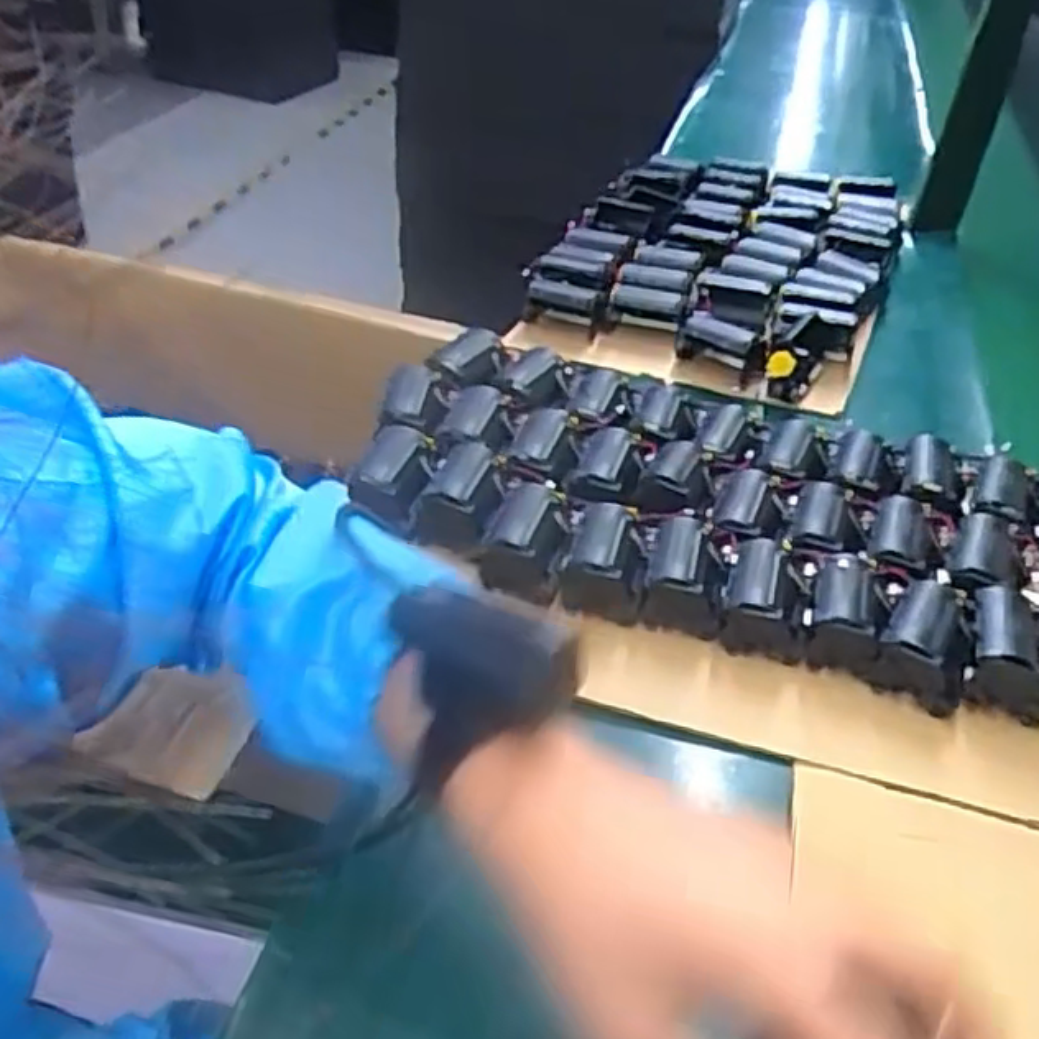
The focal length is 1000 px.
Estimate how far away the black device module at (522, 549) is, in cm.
61.7
